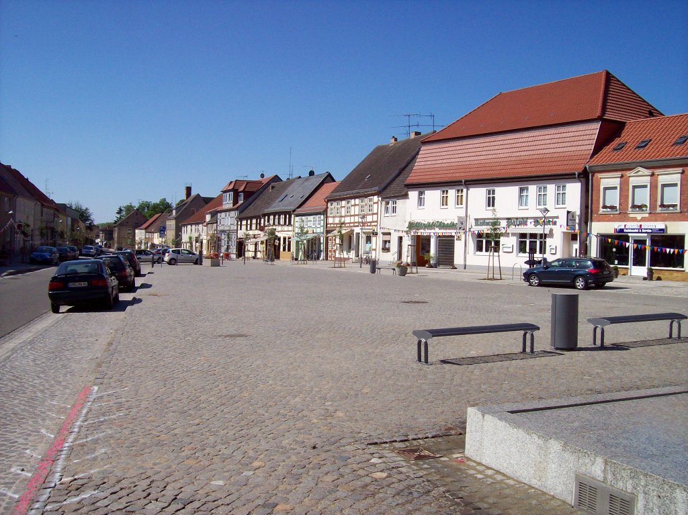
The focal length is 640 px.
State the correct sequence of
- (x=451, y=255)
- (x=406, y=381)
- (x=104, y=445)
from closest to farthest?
(x=104, y=445) → (x=406, y=381) → (x=451, y=255)

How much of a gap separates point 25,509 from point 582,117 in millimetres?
41708

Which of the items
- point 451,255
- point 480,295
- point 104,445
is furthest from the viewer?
point 451,255

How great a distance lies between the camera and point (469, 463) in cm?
547

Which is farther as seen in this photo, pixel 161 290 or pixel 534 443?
pixel 161 290

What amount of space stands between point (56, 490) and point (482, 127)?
46.4m

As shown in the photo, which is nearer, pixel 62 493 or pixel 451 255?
pixel 62 493

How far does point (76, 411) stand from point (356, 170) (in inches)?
2386

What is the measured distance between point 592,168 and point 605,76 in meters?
9.36

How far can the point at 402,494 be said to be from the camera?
186 inches

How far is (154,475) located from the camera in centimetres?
505

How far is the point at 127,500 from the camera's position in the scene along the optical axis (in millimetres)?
4566

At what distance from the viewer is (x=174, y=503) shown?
4.54 meters

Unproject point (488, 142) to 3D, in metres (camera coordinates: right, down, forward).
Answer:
(10.57, -8.43, 46.62)

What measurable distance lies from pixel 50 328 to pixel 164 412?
8889mm

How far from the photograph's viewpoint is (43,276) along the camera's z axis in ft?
120

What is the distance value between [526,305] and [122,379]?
574 inches

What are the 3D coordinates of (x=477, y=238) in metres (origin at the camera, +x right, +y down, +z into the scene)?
(9.68, -1.37, 46.16)

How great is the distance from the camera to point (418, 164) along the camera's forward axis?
5206cm

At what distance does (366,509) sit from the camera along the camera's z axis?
175 inches

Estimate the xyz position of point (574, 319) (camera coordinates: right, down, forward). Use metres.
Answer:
(4.03, 1.09, 11.13)

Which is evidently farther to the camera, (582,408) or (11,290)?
(11,290)

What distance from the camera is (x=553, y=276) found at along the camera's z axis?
3095cm
